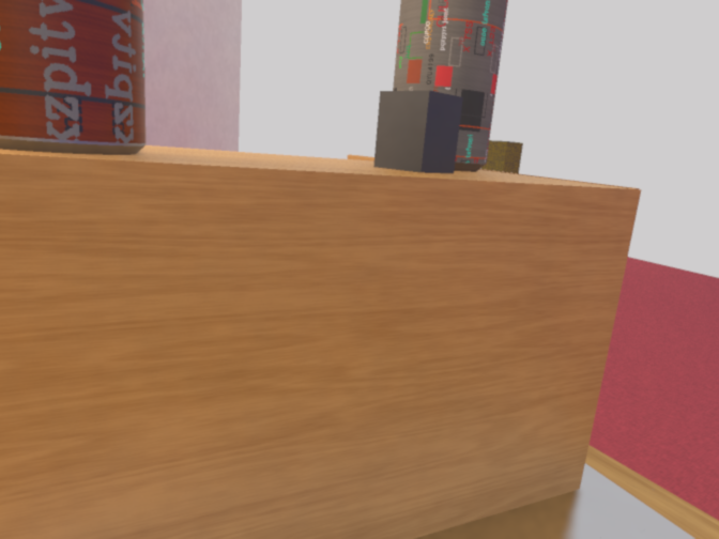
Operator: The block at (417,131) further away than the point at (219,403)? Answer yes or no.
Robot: Yes
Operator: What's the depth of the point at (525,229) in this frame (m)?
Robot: 0.268 m
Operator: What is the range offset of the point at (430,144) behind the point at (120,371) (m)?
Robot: 0.080 m
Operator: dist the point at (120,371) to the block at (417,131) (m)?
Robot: 0.185 m
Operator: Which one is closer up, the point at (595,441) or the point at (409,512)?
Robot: The point at (409,512)
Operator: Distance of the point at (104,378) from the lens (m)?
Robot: 0.197 m
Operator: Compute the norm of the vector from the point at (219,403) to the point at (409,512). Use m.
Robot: 0.132 m
